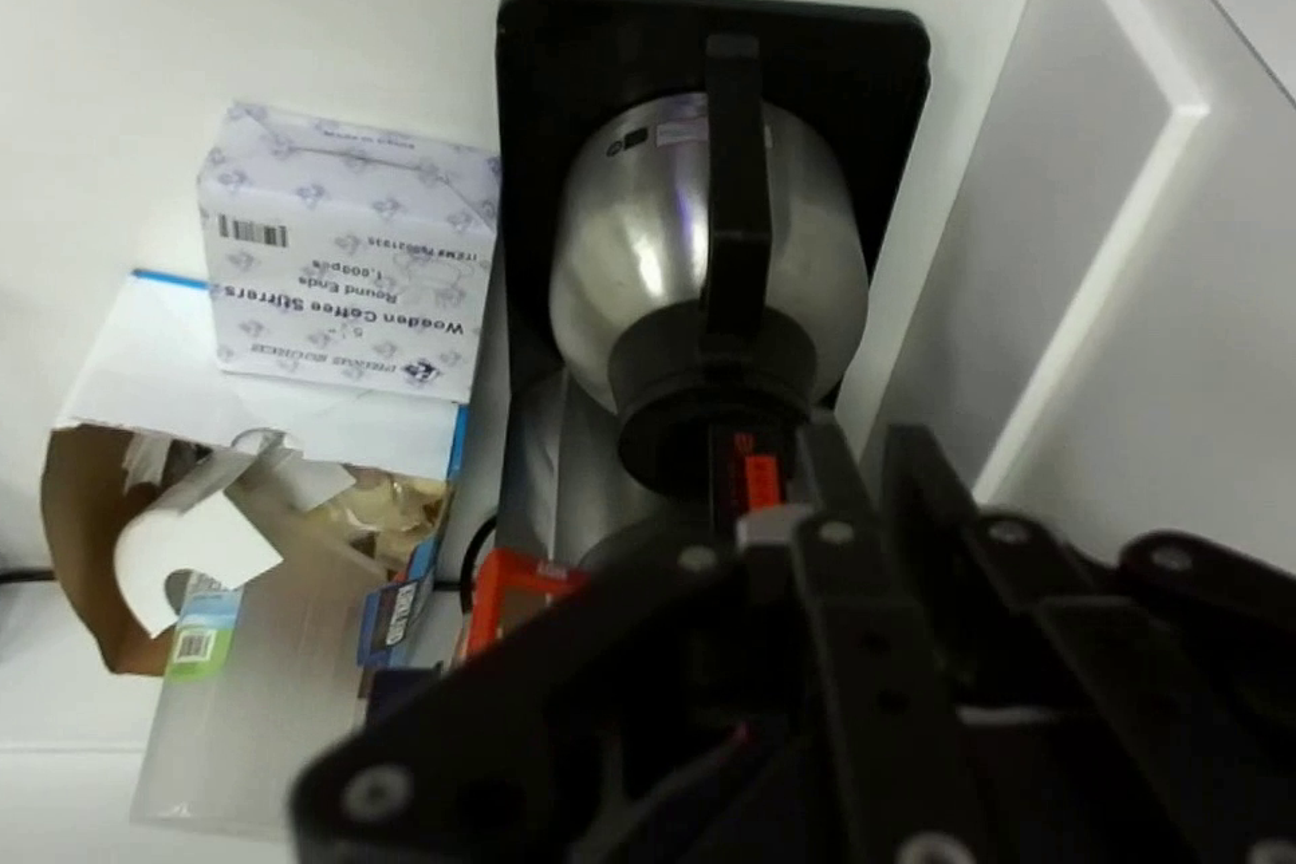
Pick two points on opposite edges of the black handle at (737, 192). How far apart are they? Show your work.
Real size: about 14.4 cm
Edges: (733, 356), (741, 34)
Size in pixels = sqrt((741 - 733)^2 + (356 - 34)^2) = 322 px
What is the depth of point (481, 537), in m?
0.665
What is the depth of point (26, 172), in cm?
55.2
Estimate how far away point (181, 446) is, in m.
0.719
